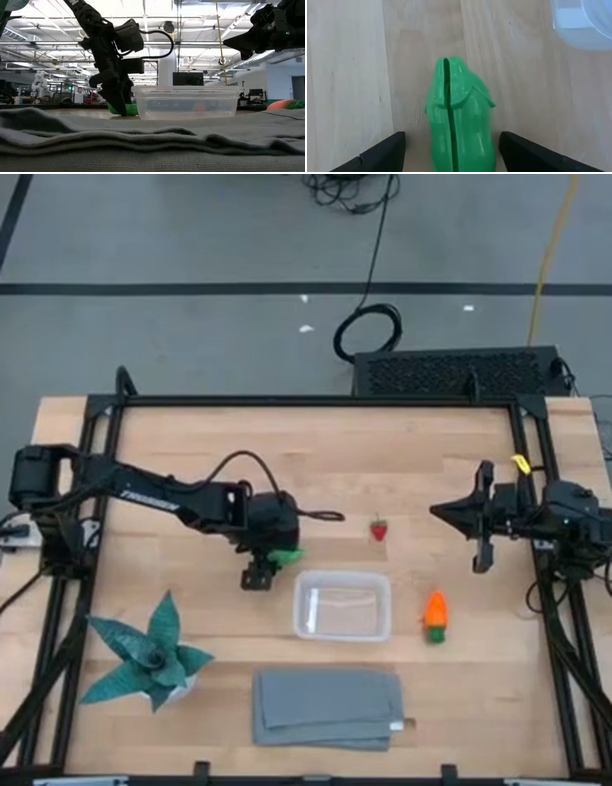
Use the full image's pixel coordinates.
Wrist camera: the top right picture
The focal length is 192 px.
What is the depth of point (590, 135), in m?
0.103
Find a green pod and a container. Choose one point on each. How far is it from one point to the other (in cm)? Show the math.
Green pod: pixel (458, 136), depth ≈ 8.2 cm
Container: pixel (593, 21), depth ≈ 10.3 cm
Gap across the image ≈ 9.6 cm
Depth gap = 10.3 - 8.2 = 2.1 cm
Straight-line distance = √(gap across the image² + depth gap²) = √(9.6² + 2.1²) = 9.8 cm
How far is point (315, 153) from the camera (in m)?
0.106
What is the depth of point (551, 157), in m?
0.074
